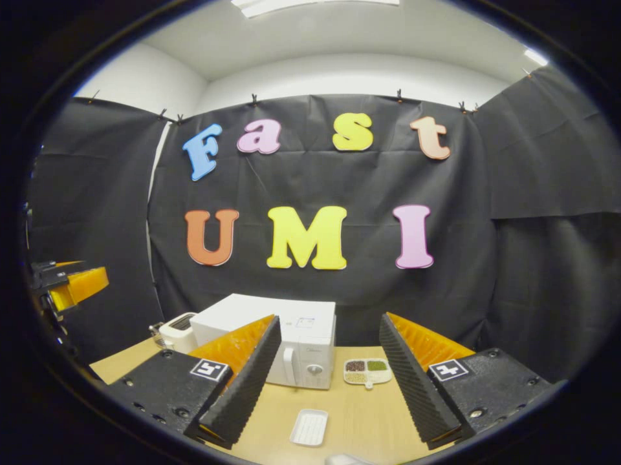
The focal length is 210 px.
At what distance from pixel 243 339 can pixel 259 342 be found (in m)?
0.011

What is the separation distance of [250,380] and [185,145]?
53.70 inches

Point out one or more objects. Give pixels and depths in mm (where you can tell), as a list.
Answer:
- wooden table [354, 413]
- white toaster-like appliance [178, 330]: 507 mm
- white microwave oven [310, 345]: 446 mm
- empty white ribbed tray [309, 427]
- handle [289, 365]: 428 mm

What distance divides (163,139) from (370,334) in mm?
1777

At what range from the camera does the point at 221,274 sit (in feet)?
3.226

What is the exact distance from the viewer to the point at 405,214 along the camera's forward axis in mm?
830

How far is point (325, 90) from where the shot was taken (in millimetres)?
942

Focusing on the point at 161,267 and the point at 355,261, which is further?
the point at 161,267

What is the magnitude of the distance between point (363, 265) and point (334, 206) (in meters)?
0.320

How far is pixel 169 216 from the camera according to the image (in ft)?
3.319

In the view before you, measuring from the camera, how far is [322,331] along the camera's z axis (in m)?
0.493

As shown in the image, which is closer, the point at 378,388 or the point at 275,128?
the point at 378,388

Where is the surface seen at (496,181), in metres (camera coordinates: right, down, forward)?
(0.915, -0.304, 0.688)

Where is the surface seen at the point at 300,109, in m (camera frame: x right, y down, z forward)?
(-0.067, -0.752, 0.937)

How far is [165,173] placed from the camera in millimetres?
1003

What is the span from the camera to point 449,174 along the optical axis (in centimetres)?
78.0

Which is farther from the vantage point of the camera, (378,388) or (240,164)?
(240,164)

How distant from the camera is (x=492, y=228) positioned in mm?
717
